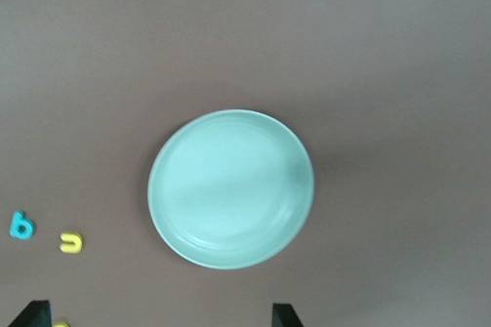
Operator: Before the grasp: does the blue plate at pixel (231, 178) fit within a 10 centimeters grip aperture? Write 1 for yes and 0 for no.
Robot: 0
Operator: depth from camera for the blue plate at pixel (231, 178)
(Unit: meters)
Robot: 0.465 meters
